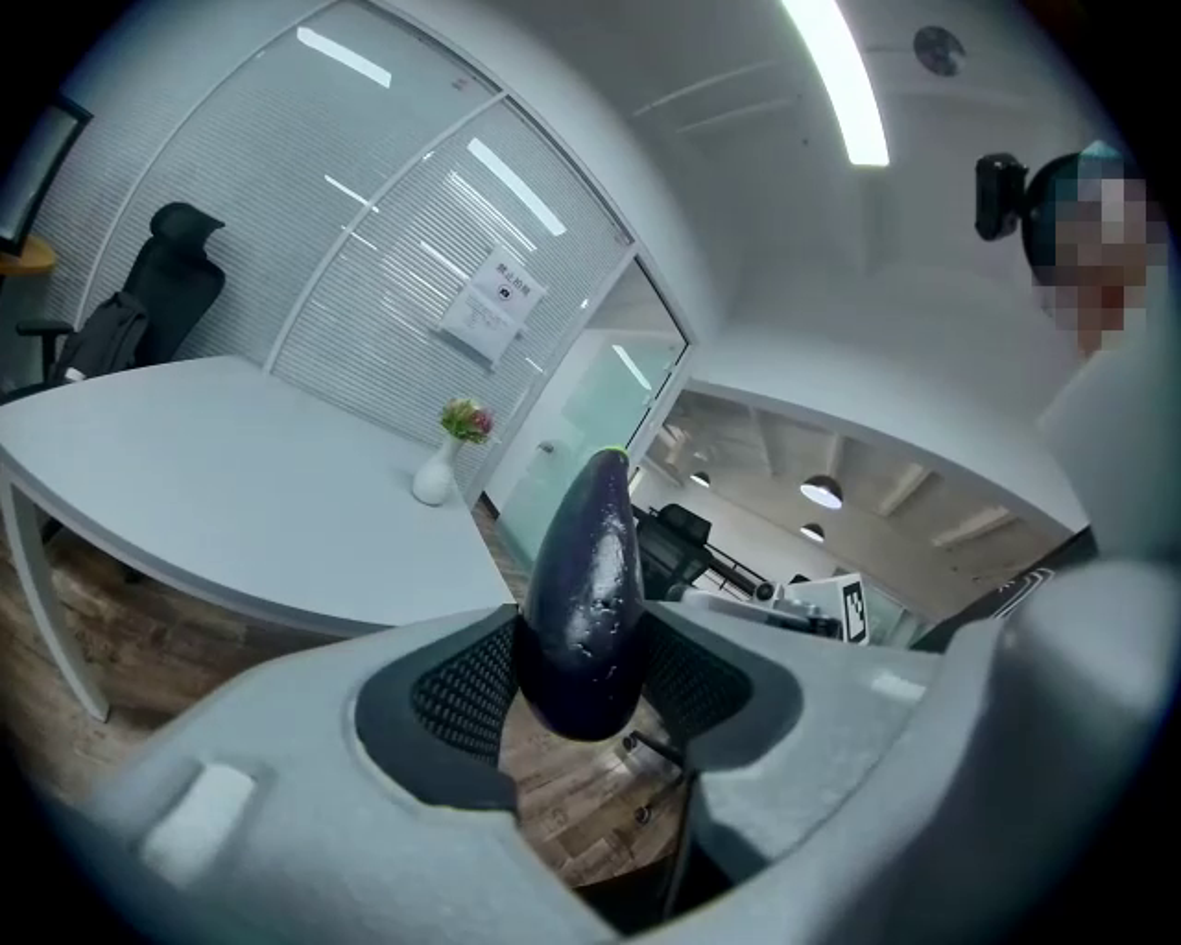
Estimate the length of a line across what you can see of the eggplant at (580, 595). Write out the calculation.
Actual span ≈ 4.7 cm
Opposite edges: (526, 595), (643, 595)
Span in the image = 643 − 526 = 117 px
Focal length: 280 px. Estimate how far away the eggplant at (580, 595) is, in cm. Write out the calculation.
Distance from the camera = focal length × actual span / span in the image = 280 × 4.7 / 117 = 11.2 cm
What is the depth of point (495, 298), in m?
1.15
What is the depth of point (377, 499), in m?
0.57
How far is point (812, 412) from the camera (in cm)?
147.8
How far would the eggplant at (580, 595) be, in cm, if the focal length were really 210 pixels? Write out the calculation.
Distance from the camera = focal length × actual span / span in the image = 210 × 4.7 / 117 = 8.4 cm
